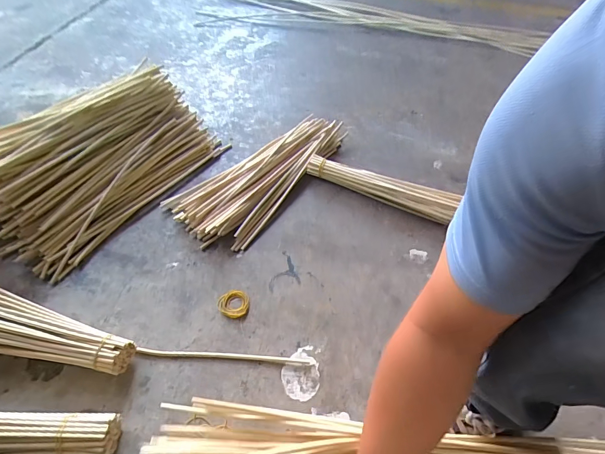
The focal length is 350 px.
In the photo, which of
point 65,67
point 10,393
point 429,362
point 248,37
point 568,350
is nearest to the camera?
point 568,350

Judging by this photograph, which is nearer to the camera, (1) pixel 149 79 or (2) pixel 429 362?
(2) pixel 429 362

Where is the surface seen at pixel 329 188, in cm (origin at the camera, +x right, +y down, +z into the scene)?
(6.4, -9.2, 84.3)

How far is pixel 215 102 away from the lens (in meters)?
1.023

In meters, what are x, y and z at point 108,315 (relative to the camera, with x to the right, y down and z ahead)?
(-0.335, 0.153, 0.606)

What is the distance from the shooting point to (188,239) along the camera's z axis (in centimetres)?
72.1

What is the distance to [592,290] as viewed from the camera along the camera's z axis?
0.771 ft

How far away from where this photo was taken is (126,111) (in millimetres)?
784

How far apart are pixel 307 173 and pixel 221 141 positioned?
0.248 m

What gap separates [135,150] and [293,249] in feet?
1.380

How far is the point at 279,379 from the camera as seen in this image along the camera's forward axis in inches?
22.14

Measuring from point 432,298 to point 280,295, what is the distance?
1.188ft

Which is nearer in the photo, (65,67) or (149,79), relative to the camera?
(149,79)

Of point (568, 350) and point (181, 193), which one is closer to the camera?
point (568, 350)

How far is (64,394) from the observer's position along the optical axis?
52.2 centimetres

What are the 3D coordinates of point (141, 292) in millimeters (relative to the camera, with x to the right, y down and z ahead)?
(-293, 120, 638)

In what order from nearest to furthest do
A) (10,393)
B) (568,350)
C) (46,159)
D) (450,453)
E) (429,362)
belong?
(568,350) → (429,362) → (450,453) → (10,393) → (46,159)

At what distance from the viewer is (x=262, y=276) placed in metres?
0.679

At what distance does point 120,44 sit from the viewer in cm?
115.6

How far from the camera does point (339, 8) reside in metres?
1.374

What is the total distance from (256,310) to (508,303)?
450 millimetres

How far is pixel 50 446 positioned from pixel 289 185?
24.12 inches

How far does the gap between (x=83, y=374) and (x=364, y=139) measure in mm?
814
